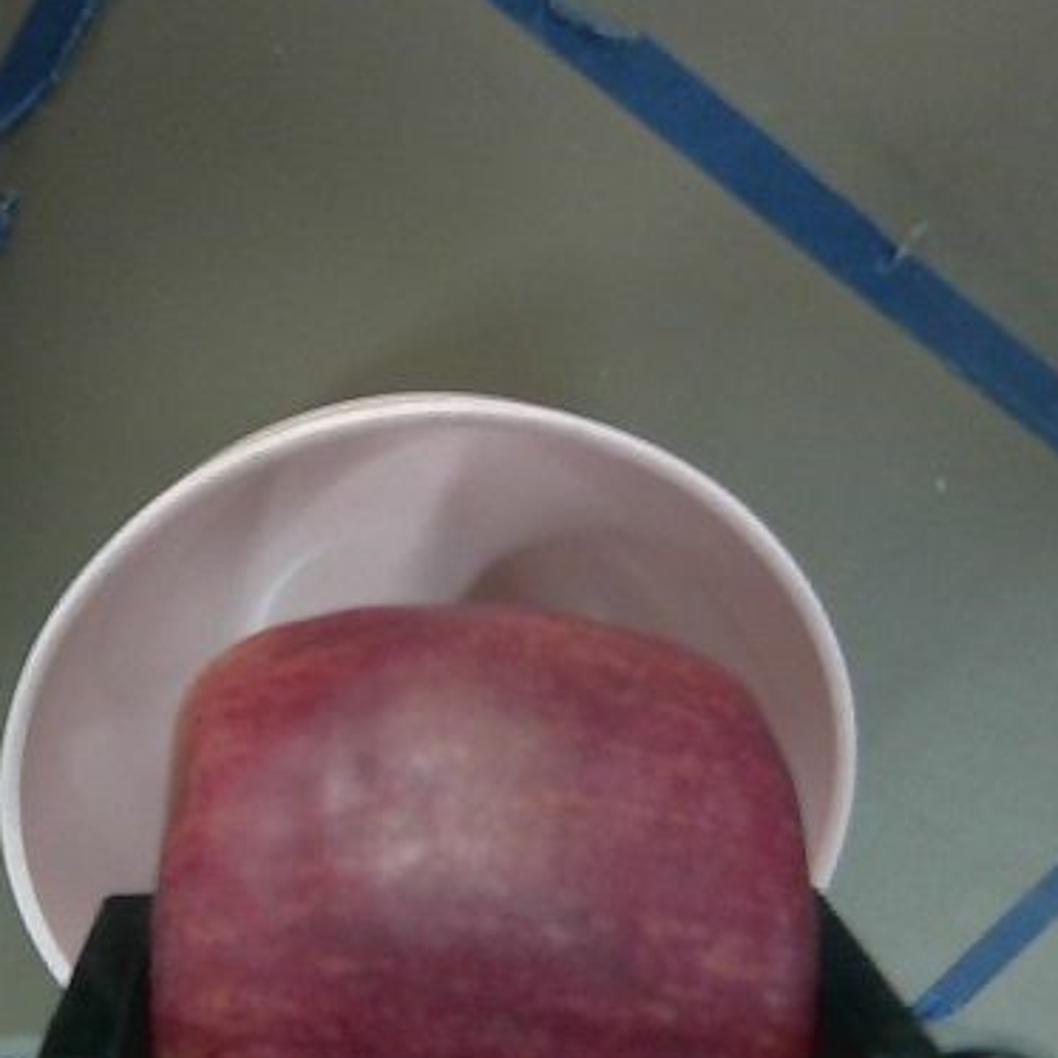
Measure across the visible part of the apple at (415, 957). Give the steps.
Physical size ~ 6.3 cm
Edge pixels: (154, 957), (815, 957)
Apparent size = 815 - 154 = 661 px
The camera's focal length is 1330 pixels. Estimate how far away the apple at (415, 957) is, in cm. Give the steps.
Distance from the camera = focal length * physical size / apparent size = 1330 * 6.3 / 661 = 12.7 cm
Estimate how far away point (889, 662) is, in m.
0.242
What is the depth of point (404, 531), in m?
0.226
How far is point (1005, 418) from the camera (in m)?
0.224
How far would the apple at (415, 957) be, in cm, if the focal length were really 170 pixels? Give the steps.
Distance from the camera = focal length * physical size / apparent size = 170 * 6.3 / 661 = 1.6 cm
